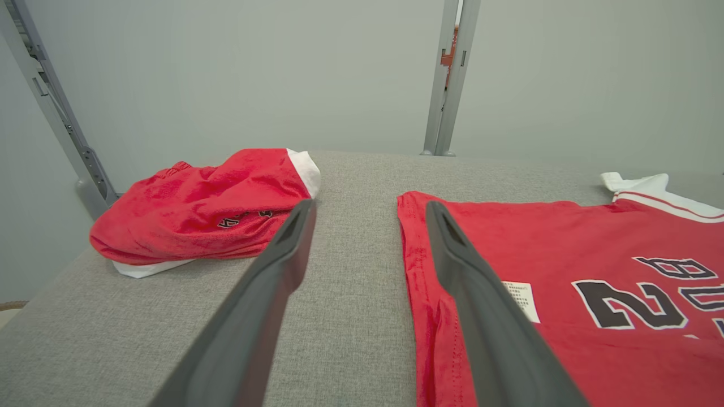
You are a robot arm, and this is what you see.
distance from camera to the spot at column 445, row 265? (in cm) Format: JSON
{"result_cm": 8.3}
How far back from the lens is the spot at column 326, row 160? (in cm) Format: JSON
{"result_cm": 43.2}
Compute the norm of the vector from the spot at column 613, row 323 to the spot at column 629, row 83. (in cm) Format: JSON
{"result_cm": 78.8}
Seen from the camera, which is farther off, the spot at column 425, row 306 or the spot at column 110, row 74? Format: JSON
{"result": "spot at column 110, row 74"}
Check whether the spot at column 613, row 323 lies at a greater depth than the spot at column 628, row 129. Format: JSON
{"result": false}
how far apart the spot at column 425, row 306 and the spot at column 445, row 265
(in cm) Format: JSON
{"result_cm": 13.2}
